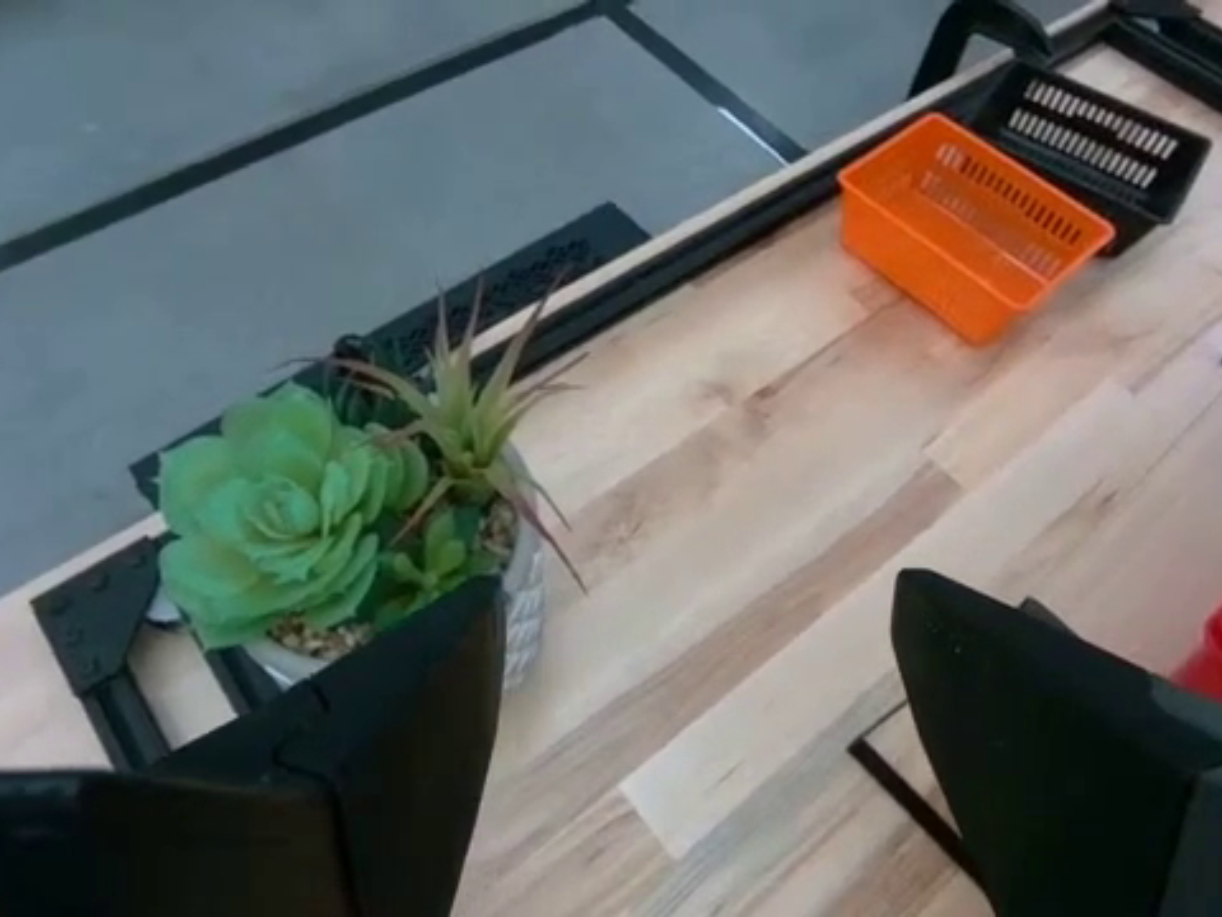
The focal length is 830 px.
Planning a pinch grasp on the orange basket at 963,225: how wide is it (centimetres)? Approx. 15.5cm
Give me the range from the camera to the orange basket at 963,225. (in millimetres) Approx. 595mm
